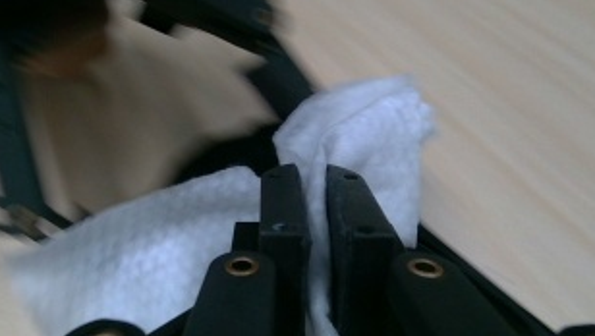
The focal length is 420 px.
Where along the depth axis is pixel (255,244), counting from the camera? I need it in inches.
3.2 inches
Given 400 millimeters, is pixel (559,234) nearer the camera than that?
yep
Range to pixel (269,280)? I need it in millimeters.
63 millimeters
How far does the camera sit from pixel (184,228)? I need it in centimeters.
9.5 centimeters
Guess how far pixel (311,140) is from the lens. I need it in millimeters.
110 millimeters
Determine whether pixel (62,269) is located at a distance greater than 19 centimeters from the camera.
nope
